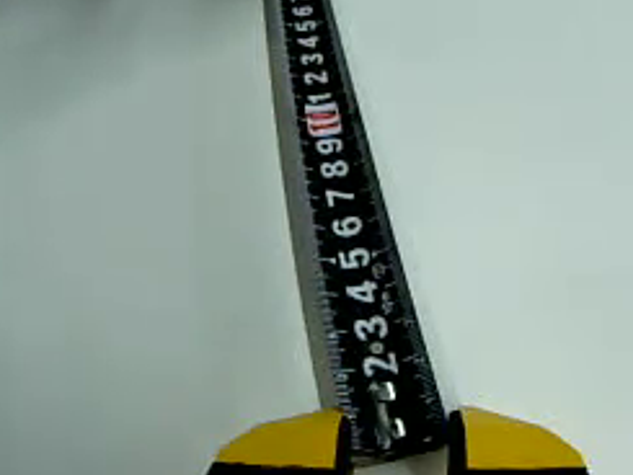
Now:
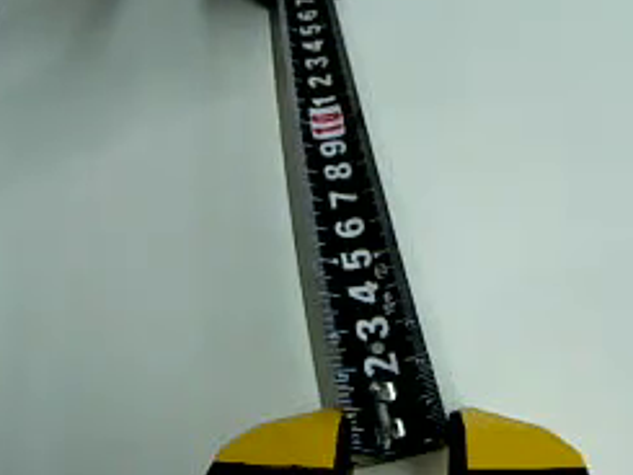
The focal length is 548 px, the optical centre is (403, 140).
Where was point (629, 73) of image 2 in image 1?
[608, 38]
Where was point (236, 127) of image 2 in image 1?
[233, 88]
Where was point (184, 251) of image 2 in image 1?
[184, 201]
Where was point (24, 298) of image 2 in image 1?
[27, 252]
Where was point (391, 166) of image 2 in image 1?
[381, 120]
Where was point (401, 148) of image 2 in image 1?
[391, 104]
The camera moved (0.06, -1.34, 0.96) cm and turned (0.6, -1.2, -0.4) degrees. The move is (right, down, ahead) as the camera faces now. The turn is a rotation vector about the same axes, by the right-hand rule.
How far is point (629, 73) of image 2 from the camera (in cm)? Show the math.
Match in image 1: (608, 38)
Lens distortion: too large to triangulate
Depth by eye: about 20.9 cm
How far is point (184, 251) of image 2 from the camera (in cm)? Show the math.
Match in image 1: (184, 201)
Lens distortion: too large to triangulate
Depth by eye: about 15.8 cm
